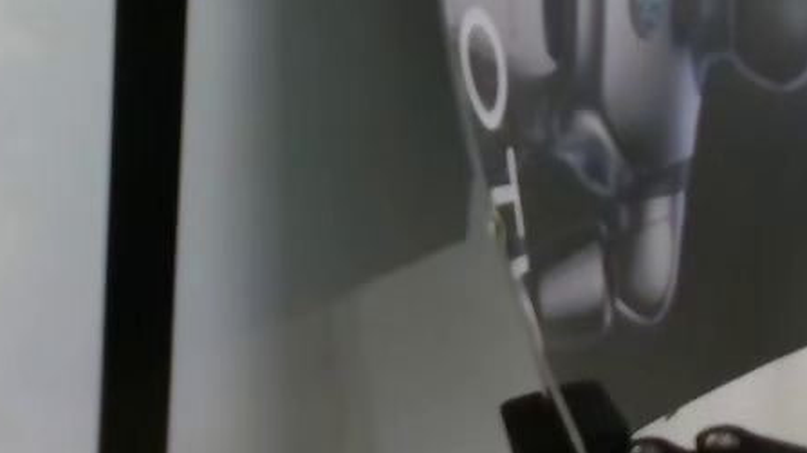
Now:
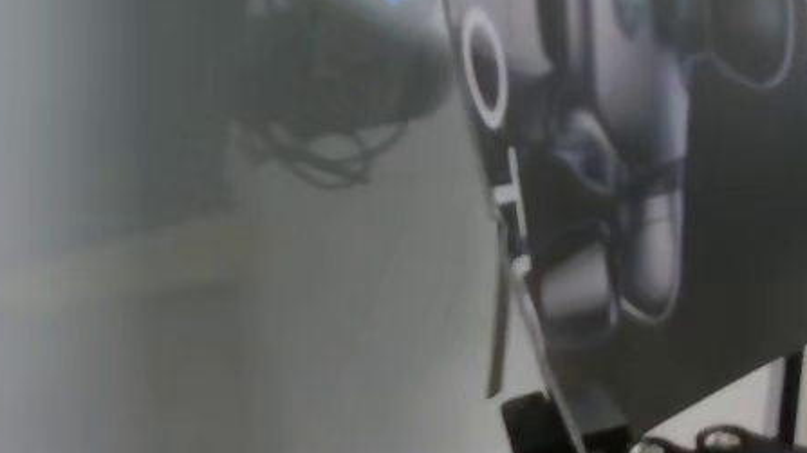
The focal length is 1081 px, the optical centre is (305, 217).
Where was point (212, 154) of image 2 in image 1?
[457, 210]
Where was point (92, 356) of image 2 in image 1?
[356, 413]
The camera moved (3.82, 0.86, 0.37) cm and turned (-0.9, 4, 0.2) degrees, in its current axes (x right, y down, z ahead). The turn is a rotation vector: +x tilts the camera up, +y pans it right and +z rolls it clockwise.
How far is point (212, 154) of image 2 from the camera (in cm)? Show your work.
Same point in image 1: (457, 210)
Lens distortion: small
With the camera's turn undone = (457, 210) rotated by (0.9, -4, -0.2) degrees = (381, 193)
Disparity in x = 381 - 212 = 169 px
Pixels from centre = 381 - 305 = 76 px
Depth = (focal length · move right - pixels from centre · move ahead) / disparity = (1081 · 3.82 - 76 · 0.37) / 169 = (4129.42 - 28.12) / 169 = 4101.3 / 169 = 24.3 cm
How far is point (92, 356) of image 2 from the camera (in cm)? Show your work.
Same point in image 1: (356, 413)
Lens distortion: small
With the camera's turn undone = (356, 413) rotated by (0.9, -4, -0.2) degrees = (281, 395)
Disparity in x = 281 - 92 = 189 px
Pixels from centre = 281 - 305 = -24 px
Depth = (focal length · move right - pixels from centre · move ahead) / disparity = (1081 · 3.82 - (-24) · 0.37) / 189 = (4129.42 - (-8.88)) / 189 = 4138.3 / 189 = 21.9 cm
